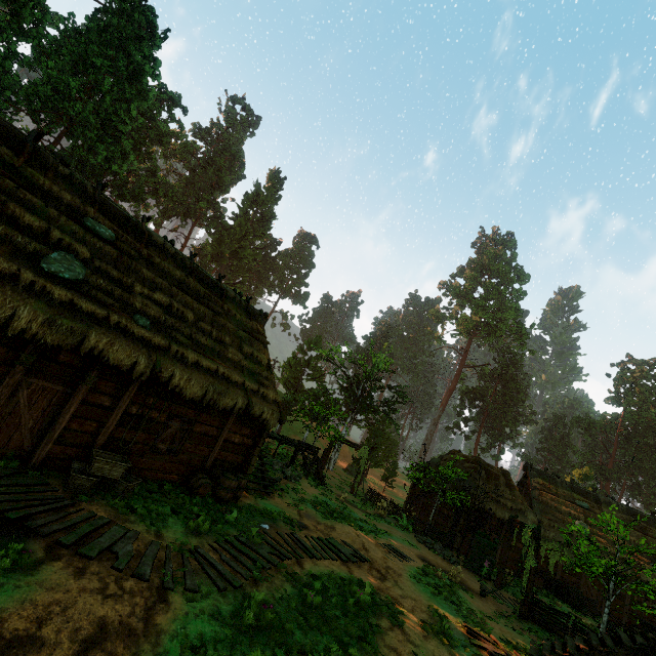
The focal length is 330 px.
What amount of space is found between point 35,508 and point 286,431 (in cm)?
4036

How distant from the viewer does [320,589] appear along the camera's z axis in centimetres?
849

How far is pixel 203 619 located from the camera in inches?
234

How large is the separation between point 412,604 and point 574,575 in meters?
20.4

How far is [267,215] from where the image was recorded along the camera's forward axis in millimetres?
53875

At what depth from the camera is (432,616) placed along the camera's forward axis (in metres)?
10.3

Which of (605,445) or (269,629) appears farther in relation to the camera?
(605,445)

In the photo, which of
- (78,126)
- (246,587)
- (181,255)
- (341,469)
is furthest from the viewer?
(341,469)

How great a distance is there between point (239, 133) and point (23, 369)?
61971mm

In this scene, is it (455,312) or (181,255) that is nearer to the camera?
(181,255)

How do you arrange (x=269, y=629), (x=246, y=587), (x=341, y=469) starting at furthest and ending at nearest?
(x=341, y=469)
(x=246, y=587)
(x=269, y=629)

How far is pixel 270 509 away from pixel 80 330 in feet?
32.0

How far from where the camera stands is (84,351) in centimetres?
830

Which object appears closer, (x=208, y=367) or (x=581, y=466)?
(x=208, y=367)

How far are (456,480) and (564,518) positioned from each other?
9.54 m

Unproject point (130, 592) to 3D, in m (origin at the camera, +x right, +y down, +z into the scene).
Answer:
(-3.41, 4.58, 5.68)

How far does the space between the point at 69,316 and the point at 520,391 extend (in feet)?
214

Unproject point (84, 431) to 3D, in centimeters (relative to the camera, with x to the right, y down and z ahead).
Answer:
(-660, 279, 889)

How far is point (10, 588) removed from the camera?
15.5 feet

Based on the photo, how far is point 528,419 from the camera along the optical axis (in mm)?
62375

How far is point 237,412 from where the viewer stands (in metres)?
12.8

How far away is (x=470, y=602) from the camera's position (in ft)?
42.2

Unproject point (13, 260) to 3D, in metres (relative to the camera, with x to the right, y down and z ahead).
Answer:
(-7.27, -1.55, 7.59)
